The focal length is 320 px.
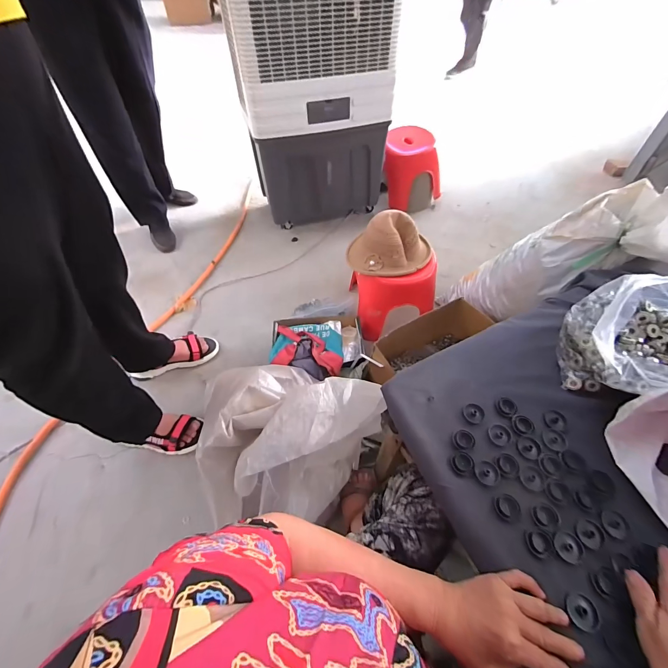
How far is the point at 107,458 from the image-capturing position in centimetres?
95.4

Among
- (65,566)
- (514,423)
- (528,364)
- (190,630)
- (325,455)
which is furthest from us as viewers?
(65,566)

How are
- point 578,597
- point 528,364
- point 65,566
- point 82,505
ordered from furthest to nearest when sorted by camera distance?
1. point 82,505
2. point 65,566
3. point 528,364
4. point 578,597

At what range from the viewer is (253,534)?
0.318 meters

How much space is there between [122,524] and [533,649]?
947mm

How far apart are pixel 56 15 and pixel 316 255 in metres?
1.119

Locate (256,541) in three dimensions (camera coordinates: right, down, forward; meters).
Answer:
(-0.073, 0.196, 0.305)

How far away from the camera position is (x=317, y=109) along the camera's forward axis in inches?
47.96

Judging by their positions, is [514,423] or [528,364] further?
[528,364]

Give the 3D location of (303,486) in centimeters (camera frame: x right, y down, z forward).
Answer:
(-7.1, 35.4, 75.3)

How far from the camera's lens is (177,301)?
4.372 feet

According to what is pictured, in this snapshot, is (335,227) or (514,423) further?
(335,227)

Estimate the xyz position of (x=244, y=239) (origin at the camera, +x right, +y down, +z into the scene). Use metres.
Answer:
(-0.429, -0.455, 1.555)

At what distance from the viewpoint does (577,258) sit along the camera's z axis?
29.18 inches

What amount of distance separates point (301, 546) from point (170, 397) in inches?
32.97

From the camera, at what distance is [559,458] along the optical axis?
0.477 metres

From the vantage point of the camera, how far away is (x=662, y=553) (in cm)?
39.5

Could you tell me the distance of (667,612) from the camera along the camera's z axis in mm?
347

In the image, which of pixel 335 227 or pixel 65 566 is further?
pixel 335 227

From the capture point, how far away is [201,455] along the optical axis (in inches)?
27.30

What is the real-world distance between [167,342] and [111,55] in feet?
3.478

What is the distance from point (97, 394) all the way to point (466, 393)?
33.39 inches

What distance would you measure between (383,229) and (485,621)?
921mm
